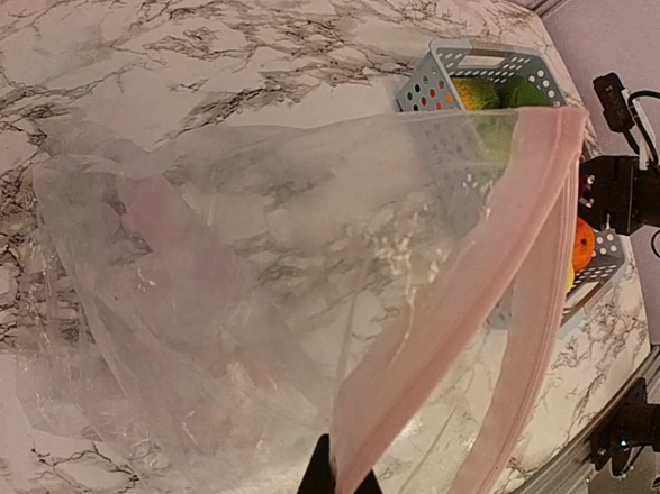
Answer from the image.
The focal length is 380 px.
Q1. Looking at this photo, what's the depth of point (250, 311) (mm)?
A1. 276

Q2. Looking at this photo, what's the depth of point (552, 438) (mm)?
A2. 374

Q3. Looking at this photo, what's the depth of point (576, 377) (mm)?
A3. 409

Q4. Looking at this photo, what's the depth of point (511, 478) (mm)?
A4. 338

